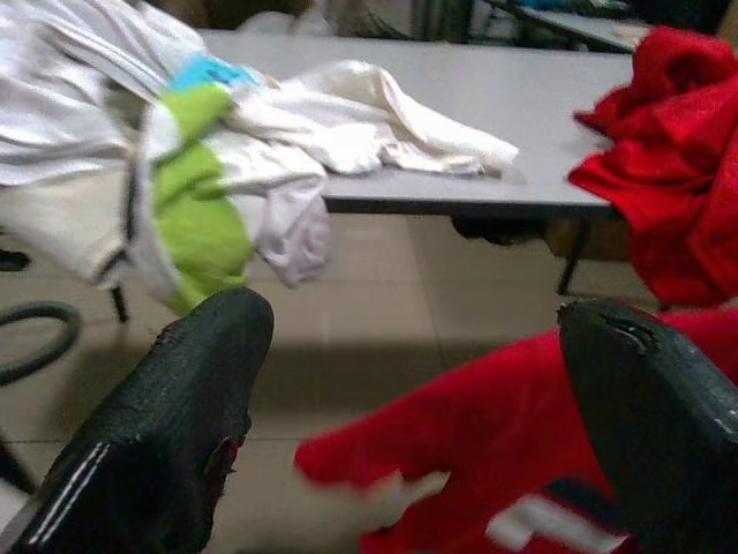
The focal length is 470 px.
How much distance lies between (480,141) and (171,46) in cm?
28.5

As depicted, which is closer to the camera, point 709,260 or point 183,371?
point 183,371

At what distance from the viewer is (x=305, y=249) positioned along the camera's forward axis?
0.337 meters

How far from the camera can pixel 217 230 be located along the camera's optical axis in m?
0.299

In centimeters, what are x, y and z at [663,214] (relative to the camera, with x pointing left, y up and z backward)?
(-24.7, 5.4, -39.9)

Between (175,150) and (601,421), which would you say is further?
(175,150)

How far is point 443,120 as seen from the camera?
460 millimetres

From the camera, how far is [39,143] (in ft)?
0.930

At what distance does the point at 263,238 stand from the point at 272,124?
0.332 ft

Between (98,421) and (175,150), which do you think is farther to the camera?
(175,150)

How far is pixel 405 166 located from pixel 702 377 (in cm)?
35.8

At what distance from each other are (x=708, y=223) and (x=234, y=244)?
1.282ft

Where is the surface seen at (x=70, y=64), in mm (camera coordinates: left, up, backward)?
(222, 155, -339)

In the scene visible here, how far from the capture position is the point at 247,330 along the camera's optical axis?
8.5cm

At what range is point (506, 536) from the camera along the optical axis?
0.307 m

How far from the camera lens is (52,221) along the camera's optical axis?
28.0 cm

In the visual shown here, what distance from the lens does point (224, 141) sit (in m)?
0.323

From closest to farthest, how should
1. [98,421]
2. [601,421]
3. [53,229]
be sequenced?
[98,421], [601,421], [53,229]

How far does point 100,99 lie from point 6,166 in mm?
79

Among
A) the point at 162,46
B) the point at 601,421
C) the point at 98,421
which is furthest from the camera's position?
the point at 162,46

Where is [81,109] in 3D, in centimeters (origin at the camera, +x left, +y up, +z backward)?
(19.4, 11.1, -30.6)

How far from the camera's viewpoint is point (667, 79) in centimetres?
48.4

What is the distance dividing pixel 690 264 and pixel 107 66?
1.716 feet
